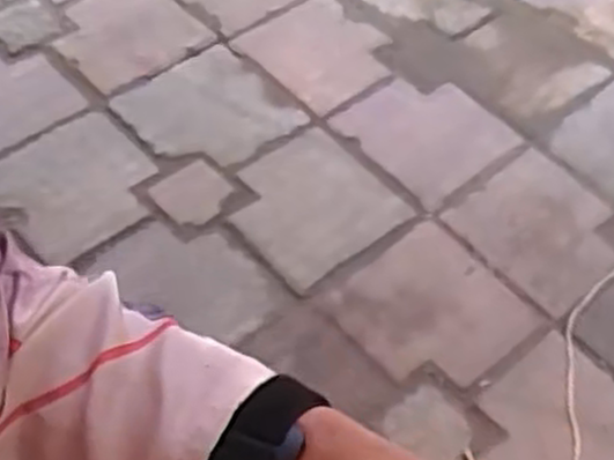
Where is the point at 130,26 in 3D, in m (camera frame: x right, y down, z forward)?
(-0.260, -0.300, 1.315)

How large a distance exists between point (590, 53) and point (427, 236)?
1.472 ft

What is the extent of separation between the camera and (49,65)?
1.249m

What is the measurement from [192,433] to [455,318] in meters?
0.754

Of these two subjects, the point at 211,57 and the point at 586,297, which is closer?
the point at 586,297

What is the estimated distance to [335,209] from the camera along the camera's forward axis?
44.21 inches

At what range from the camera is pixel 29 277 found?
0.329 m

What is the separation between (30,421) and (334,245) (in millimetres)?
772

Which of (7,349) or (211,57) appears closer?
(7,349)

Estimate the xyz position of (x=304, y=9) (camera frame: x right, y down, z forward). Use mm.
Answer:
(-4, -331, 1348)

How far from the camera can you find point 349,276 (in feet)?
3.425

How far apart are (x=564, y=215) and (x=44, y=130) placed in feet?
2.234

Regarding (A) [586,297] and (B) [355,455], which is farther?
(A) [586,297]

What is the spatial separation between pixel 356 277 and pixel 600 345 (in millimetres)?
286

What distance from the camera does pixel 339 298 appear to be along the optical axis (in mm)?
1028

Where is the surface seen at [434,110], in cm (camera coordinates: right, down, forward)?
(17.7, -16.7, 125.8)

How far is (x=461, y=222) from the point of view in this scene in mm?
1126

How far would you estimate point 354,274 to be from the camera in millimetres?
1047

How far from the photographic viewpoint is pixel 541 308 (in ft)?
3.460

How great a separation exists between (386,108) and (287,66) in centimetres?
15.6

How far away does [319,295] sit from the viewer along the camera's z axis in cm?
102.9

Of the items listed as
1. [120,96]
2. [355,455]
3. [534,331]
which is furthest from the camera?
[120,96]

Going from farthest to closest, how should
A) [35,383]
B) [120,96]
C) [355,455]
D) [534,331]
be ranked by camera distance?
[120,96] → [534,331] → [35,383] → [355,455]
